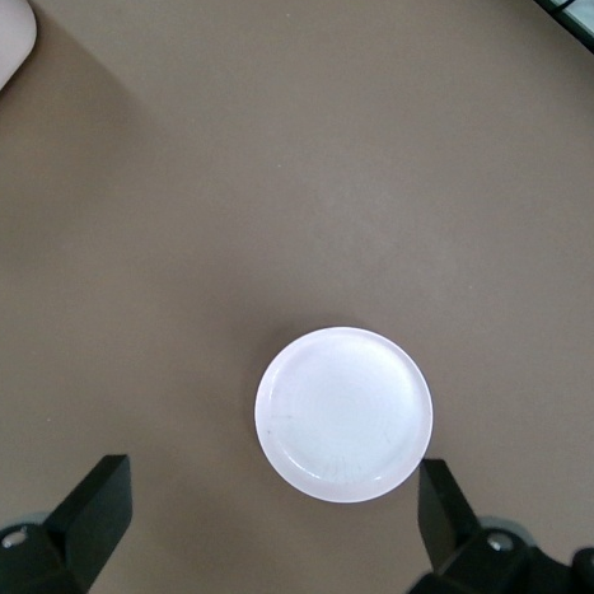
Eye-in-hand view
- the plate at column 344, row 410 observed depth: 52.3cm
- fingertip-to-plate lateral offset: right by 4.8cm
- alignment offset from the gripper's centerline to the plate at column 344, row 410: right by 4.8cm, then down by 10.8cm
